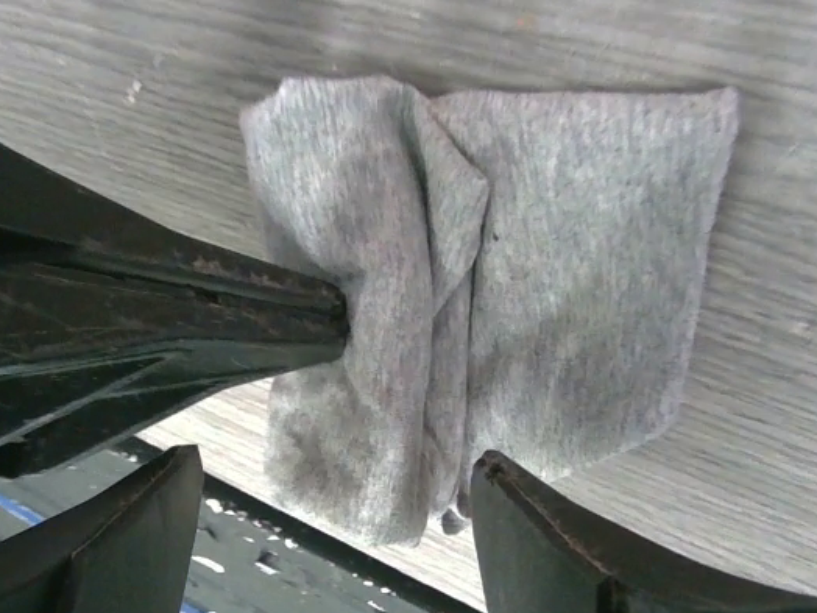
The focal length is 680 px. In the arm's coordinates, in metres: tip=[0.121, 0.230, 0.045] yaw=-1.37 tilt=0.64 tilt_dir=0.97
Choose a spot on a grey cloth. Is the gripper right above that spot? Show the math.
Grey cloth: pixel (501, 214)
Where the gripper would land: (332, 462)
Gap right in the image: about 0.025 m
Gap up in the image: about 0.052 m
Image right, in the arm's axes = (cos(yaw), sin(yaw)) = (cos(-1.37), sin(-1.37)) = (0.199, -0.980)
Image up, in the arm's axes = (-sin(yaw), cos(yaw)) = (0.980, 0.199)
Move = gap right * image right + gap up * image up = 0.025 * (0.199, -0.980) + 0.052 * (0.980, 0.199) = (0.056, -0.014) m
New position = tip + move = (0.121, 0.230) + (0.056, -0.014) = (0.177, 0.216) m
Distance to move = sqrt(0.056^2 + (-0.014)^2) = 0.058 m
Lined up (within 0.02 m)? 0.058 >= 0.02, so no
